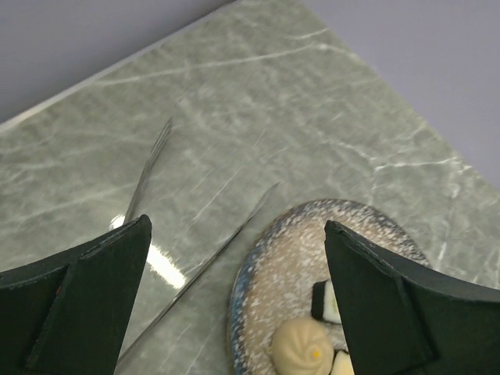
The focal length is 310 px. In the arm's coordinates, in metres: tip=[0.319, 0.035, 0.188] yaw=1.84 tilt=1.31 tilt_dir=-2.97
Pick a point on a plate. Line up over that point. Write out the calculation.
Plate: pixel (285, 262)
Where the gripper would land: (179, 273)
Error right in the image ≈ 0.110 m
Error up in the image ≈ 0.017 m
Image right, in the arm's axes = (cos(yaw), sin(yaw)) = (cos(1.84), sin(1.84)) = (-0.266, 0.964)
Image up, in the arm's axes = (-sin(yaw), cos(yaw)) = (-0.964, -0.266)
Move = error right × image right + error up × image up = 0.110 × (-0.266, 0.964) + 0.017 × (-0.964, -0.266) = (-0.046, 0.102) m
Target = tip + move = (0.319, 0.035) + (-0.046, 0.102) = (0.273, 0.137) m
Distance to move = √((-0.046)² + 0.102²) = 0.112 m
Already lined up (within 0.02 m)? 0.112 ≥ 0.02, so no
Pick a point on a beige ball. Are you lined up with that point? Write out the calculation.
Beige ball: pixel (301, 351)
Where the gripper would land: (179, 273)
Error right in the image ≈ 0.107 m
Error up in the image ≈ -0.067 m
Image right, in the arm's axes = (cos(yaw), sin(yaw)) = (cos(1.84), sin(1.84)) = (-0.266, 0.964)
Image up, in the arm's axes = (-sin(yaw), cos(yaw)) = (-0.964, -0.266)
Move = error right × image right + error up × image up = 0.107 × (-0.266, 0.964) + (-0.067) × (-0.964, -0.266) = (0.036, 0.121) m
Target = tip + move = (0.319, 0.035) + (0.036, 0.121) = (0.355, 0.156) m
Distance to move = √(0.036² + 0.121²) = 0.126 m
Lined up (within 0.02 m)? 0.126 ≥ 0.02, so no
